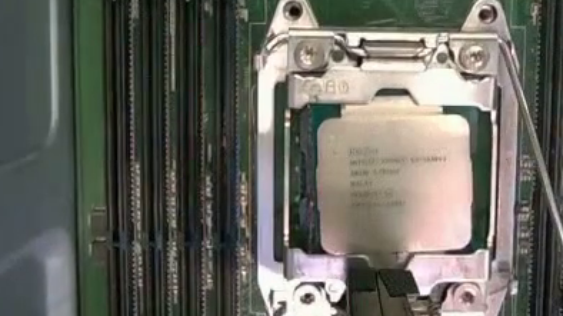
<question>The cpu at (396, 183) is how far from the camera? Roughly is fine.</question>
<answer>Roughly 0.16 m from the viewpoint.</answer>
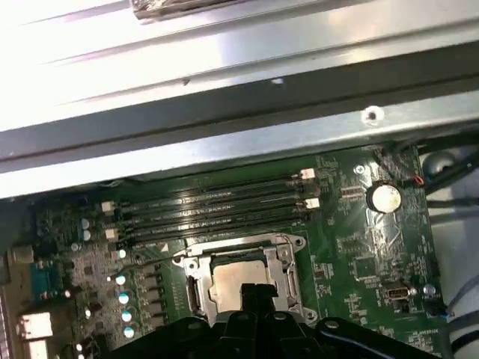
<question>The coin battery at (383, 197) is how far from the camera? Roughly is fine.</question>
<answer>Roughly 0.21 m from the viewpoint.</answer>
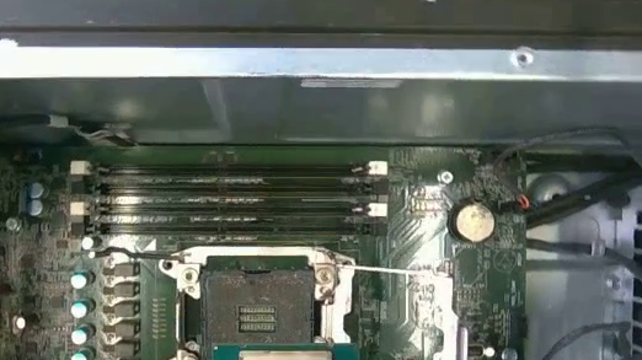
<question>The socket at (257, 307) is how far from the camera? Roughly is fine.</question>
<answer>Roughly 0.26 m from the viewpoint.</answer>
